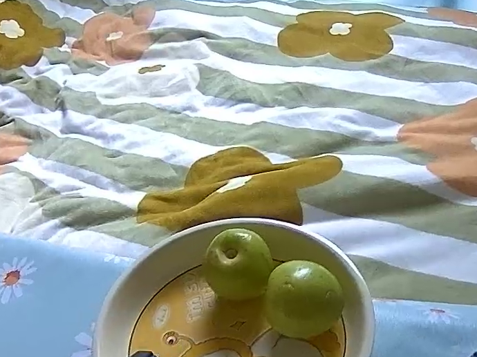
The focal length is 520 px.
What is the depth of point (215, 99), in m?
0.960
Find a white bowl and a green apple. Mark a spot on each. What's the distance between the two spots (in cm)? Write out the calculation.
White bowl: at (171, 258), depth ≈ 40.6 cm
Green apple: at (305, 302), depth ≈ 34.1 cm
Offset across the image ≈ 11.2 cm
Depth offset = 40.6 − 34.1 = 6.5 cm
Total distance = √(offset across the image² + depth offset²) = √(11.2² + 6.5²) = 12.9 cm
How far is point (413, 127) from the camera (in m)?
0.849
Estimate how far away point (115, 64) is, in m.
1.106
